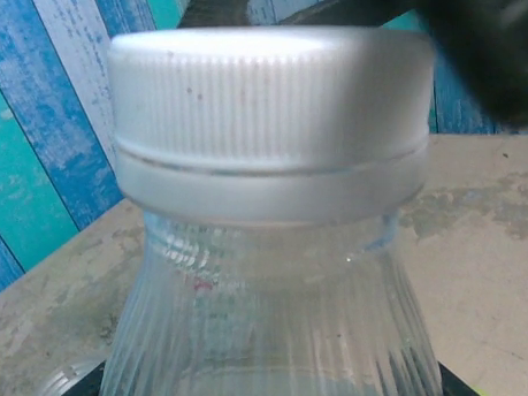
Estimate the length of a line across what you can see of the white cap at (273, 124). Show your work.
Physical span ≈ 2.3 cm
Endpoints: (271, 26), (275, 223)
Apparent span = √((275 - 271)² + (223 - 26)²) = 197 px
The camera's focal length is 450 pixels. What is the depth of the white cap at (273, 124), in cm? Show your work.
Depth = focal length · physical span / apparent span = 450 · 2.3 / 197 = 5.3 cm
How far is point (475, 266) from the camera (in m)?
0.398
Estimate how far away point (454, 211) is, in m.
0.471
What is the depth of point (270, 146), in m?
0.053
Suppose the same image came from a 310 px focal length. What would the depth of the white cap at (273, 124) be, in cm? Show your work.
Depth = focal length · physical span / apparent span = 310 · 2.3 / 197 = 3.6 cm
